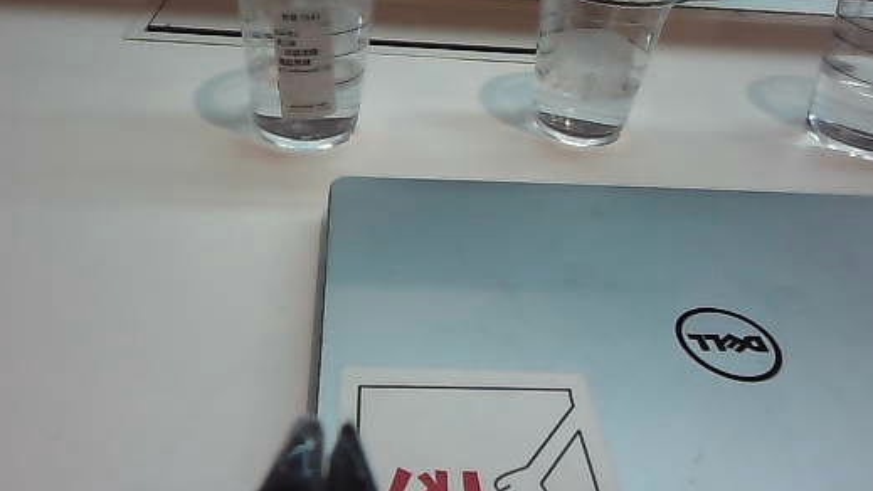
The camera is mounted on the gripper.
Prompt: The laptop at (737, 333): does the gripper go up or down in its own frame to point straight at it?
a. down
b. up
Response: a

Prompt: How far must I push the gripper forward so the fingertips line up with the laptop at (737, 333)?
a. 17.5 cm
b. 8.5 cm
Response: a

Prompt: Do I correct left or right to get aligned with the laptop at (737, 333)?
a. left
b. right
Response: b

